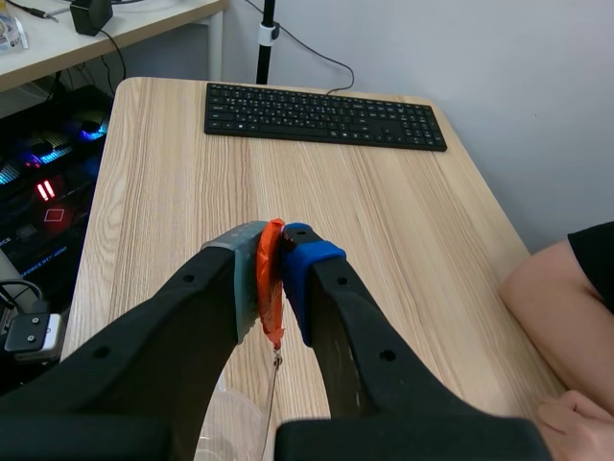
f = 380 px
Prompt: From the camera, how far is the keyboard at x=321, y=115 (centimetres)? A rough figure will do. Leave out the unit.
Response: 63

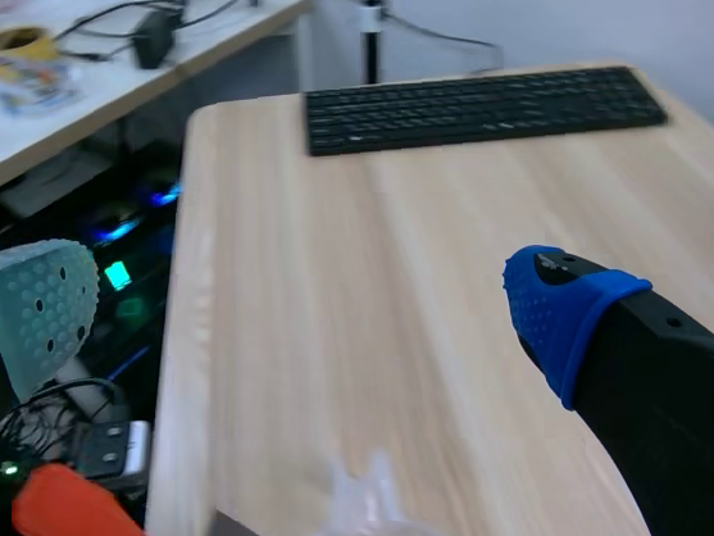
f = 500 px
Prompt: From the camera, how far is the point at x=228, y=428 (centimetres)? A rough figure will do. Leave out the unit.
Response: 34

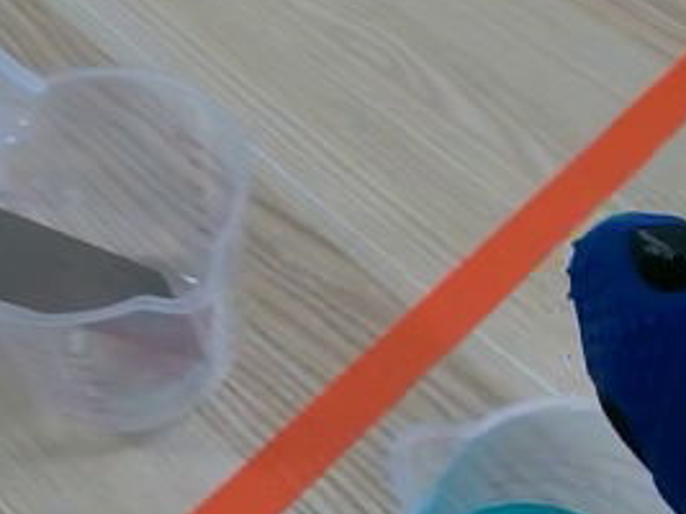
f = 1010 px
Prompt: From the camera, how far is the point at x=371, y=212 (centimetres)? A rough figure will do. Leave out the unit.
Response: 38

